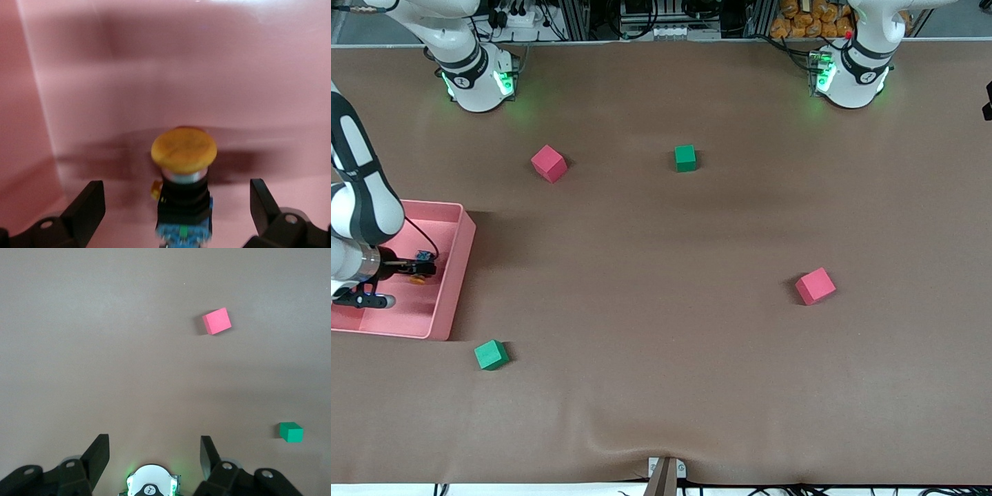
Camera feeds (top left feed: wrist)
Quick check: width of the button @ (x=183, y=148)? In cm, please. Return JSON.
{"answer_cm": 4.3}
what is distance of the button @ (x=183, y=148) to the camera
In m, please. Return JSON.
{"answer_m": 0.161}
